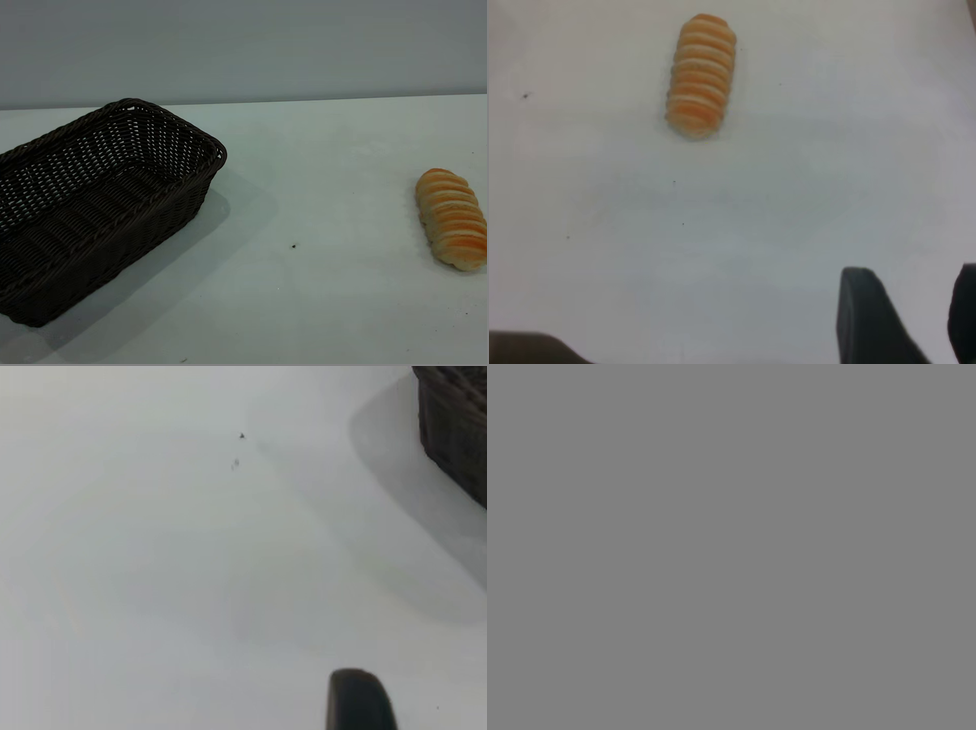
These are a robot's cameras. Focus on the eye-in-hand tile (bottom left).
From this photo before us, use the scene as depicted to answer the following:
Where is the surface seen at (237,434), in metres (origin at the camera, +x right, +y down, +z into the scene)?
(-0.003, -0.074, 0.517)

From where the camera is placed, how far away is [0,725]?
42.4 centimetres

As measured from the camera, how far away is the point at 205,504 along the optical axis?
49.2 centimetres

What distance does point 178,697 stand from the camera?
433 mm

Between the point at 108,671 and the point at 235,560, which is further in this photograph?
the point at 235,560

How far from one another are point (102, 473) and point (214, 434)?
0.077 meters

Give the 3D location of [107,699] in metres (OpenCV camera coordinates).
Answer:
(-0.073, 0.082, 0.432)

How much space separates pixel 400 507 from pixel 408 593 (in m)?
0.058

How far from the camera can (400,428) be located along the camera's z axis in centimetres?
52.0

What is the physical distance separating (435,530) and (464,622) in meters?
0.060

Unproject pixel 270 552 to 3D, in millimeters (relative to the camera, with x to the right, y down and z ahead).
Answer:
(16, 2, 476)

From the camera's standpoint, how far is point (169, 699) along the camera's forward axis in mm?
432

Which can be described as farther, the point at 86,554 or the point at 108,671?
the point at 86,554

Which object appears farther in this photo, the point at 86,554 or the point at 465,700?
the point at 86,554

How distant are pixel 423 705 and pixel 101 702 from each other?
6.80 inches

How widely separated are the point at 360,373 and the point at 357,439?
55mm

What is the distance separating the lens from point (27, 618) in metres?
0.454

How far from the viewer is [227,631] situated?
0.451 metres

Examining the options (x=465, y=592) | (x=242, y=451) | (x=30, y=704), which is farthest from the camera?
(x=242, y=451)

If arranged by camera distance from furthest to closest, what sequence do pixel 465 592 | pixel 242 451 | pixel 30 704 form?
pixel 242 451 → pixel 465 592 → pixel 30 704

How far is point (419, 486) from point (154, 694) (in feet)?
0.679

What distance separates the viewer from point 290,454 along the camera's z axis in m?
0.510

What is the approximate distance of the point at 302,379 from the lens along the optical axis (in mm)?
539
